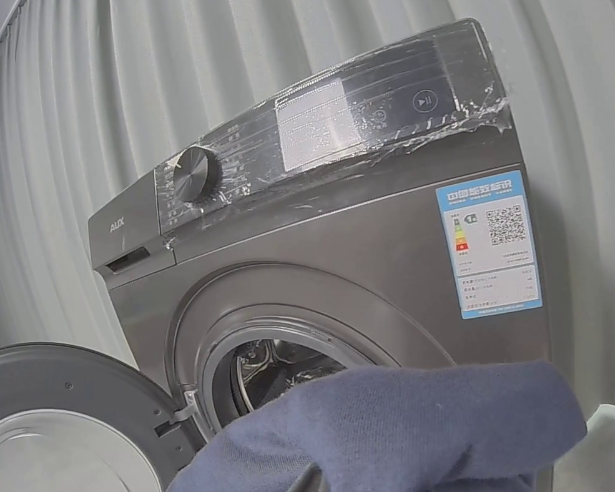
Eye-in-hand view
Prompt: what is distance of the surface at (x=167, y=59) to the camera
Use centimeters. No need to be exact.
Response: 103 cm

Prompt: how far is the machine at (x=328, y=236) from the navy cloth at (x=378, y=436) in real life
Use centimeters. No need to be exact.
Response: 23 cm

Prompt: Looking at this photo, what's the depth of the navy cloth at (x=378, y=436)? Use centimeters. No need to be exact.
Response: 7 cm

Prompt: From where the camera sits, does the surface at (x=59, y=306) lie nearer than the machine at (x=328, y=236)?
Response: No

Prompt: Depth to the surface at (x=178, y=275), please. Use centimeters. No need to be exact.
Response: 40 cm

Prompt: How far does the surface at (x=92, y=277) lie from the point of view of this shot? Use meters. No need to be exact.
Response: 1.39 m

